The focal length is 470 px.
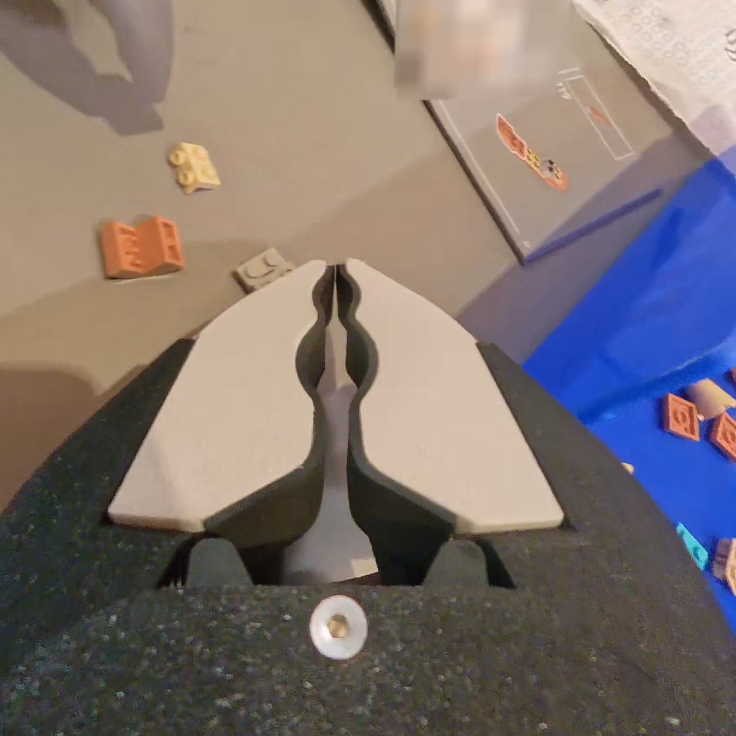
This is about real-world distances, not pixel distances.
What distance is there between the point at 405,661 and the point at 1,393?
12.5 cm

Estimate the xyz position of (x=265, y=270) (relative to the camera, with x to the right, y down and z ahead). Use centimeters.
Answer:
(-3.5, -3.4, 15.3)

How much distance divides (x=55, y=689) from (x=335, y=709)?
0.03 meters

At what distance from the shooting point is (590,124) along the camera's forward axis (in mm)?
253

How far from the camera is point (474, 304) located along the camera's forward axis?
19.5 cm

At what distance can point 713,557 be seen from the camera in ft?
0.70

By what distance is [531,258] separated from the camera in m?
0.21

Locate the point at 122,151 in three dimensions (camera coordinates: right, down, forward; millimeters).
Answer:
(-84, -74, 146)

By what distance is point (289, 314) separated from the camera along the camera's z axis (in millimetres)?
101

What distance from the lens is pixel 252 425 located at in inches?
3.09

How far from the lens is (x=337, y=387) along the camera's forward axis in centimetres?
16.3

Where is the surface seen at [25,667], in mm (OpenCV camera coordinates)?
(-34, 28, 49)

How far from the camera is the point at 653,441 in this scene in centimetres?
21.5

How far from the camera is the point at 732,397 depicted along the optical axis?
0.797ft
